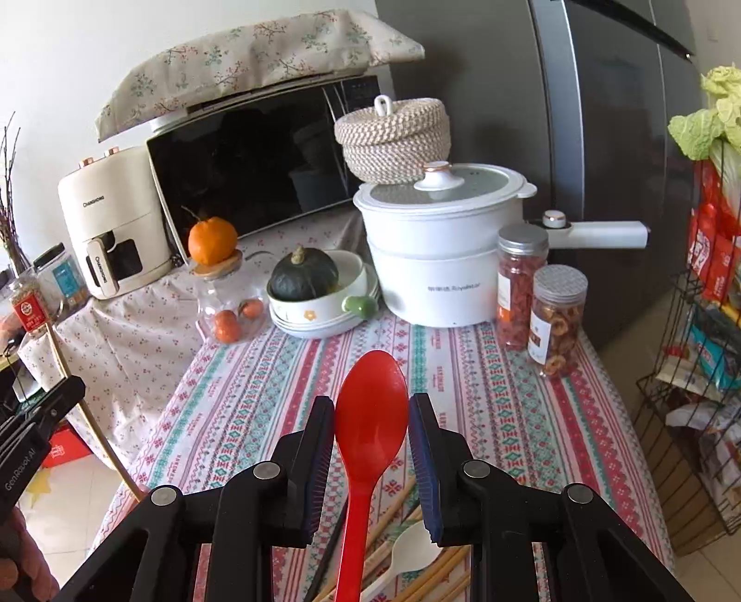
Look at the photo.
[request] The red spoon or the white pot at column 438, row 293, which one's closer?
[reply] red spoon
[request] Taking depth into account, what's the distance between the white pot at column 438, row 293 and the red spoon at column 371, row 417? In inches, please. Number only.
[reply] 12.7
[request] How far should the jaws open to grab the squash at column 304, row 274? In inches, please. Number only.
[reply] 3.9
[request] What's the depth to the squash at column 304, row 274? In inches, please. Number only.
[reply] 18.7
